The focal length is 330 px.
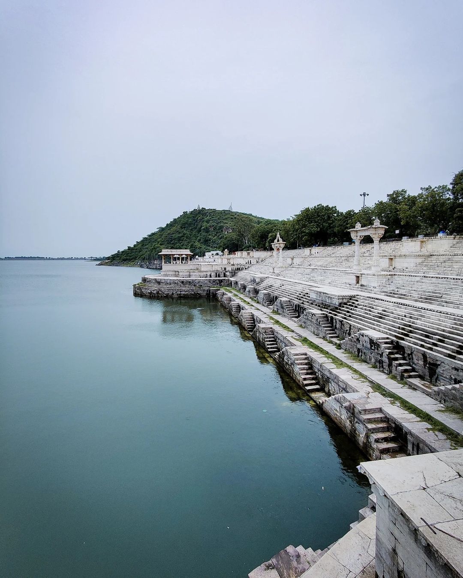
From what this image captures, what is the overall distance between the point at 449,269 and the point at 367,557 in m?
15.5

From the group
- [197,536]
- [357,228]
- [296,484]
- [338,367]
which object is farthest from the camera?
[357,228]

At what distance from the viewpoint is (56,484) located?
7.32 meters

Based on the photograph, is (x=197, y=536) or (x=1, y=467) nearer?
(x=197, y=536)

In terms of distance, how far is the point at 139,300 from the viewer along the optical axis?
37.5 metres

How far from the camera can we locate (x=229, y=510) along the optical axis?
20.6ft

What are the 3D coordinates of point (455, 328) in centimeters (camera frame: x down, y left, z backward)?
(108, -616, -903)

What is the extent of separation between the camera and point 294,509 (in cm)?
629

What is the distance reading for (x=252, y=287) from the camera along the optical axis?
2925cm

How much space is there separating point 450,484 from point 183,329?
19800 millimetres

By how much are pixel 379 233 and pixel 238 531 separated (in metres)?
16.1

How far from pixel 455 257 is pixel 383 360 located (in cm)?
1101

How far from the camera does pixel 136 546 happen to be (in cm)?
566

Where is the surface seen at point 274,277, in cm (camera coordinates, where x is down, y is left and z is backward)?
(-104, -393, -3000)

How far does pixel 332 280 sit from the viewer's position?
21.0m

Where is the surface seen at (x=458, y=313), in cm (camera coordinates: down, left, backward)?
(73, -675, -977)

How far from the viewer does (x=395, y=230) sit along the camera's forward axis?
34.3 metres

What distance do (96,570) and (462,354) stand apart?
345 inches

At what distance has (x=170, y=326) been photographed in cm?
2366

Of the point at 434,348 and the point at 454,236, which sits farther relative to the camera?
the point at 454,236

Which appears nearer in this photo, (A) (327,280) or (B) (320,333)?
(B) (320,333)

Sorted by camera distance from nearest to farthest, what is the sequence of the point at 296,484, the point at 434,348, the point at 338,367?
the point at 296,484, the point at 434,348, the point at 338,367

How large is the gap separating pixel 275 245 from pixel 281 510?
95.9 ft
